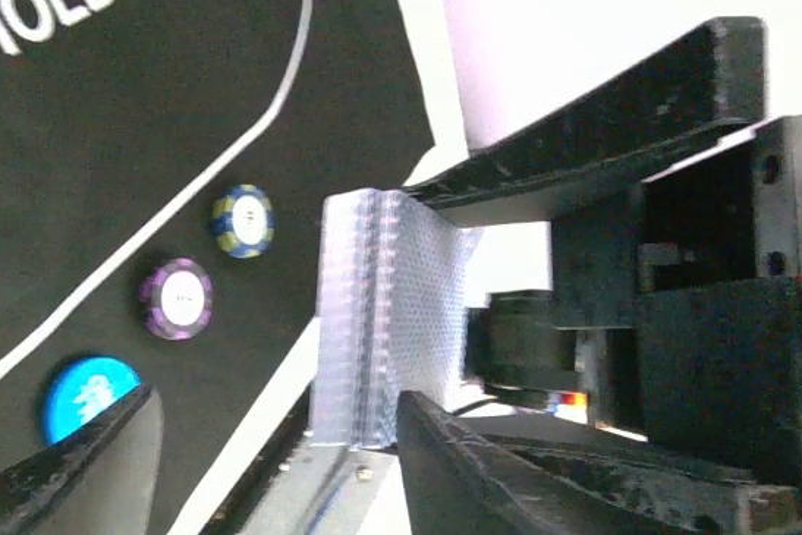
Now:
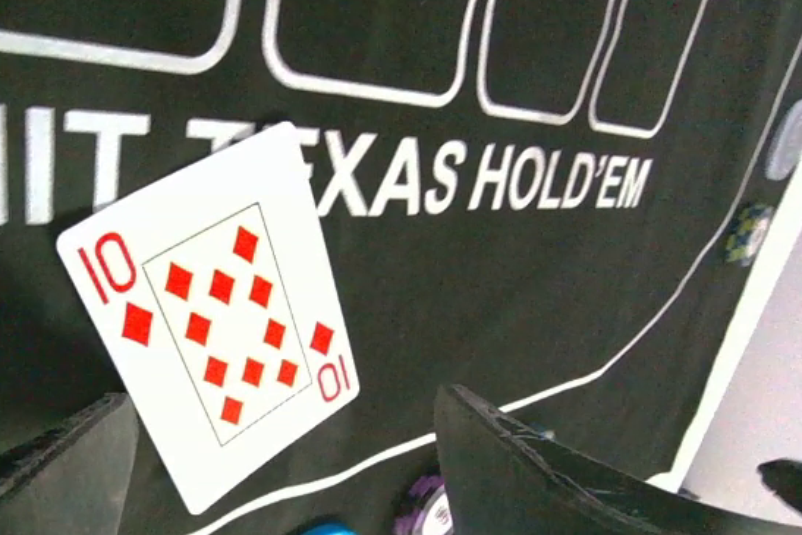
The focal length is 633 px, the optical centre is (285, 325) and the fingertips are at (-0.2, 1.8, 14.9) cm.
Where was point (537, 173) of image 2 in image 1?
out of view
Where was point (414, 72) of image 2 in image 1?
out of view
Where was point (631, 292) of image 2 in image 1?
[249, 30]
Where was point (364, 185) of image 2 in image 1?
out of view
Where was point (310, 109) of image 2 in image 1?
out of view
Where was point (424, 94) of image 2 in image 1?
out of view
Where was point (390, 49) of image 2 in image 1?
out of view
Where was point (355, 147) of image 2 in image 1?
out of view
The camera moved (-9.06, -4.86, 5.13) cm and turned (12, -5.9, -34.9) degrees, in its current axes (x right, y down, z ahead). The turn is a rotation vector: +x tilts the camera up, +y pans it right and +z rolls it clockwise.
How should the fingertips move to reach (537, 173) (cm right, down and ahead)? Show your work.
In image 1: out of view, so can't triangulate
Depth by eye ≈ 23.1 cm
Right of the camera = (x − centre x) × depth ÷ focal length = (537 − 285) × 23.1 ÷ 633 = 9.2 cm
Down from the camera = (y − centre y) × depth ÷ focal length = (173 − 325) × 23.1 ÷ 633 = -5.5 cm
From the fingertips = (right, down, depth) − fingertips = (9.2, -5.5, 23.1) − (-0.2, 1.8, 14.9) = (9.4, -7.3, 8.2) cm
Between the fingers? no
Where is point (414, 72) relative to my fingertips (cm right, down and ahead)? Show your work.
In image 1: out of view, so can't triangulate
Depth by eye ≈ 17.1 cm
Right of the camera = (x − centre x) × depth ÷ focal length = (414 − 285) × 17.1 ÷ 633 = 3.5 cm
Down from the camera = (y − centre y) × depth ÷ focal length = (72 − 325) × 17.1 ÷ 633 = -6.8 cm
From the fingertips = (right, down, depth) − fingertips = (3.5, -6.8, 17.1) − (-0.2, 1.8, 14.9) = (3.7, -8.6, 2.2) cm
Between the fingers? no
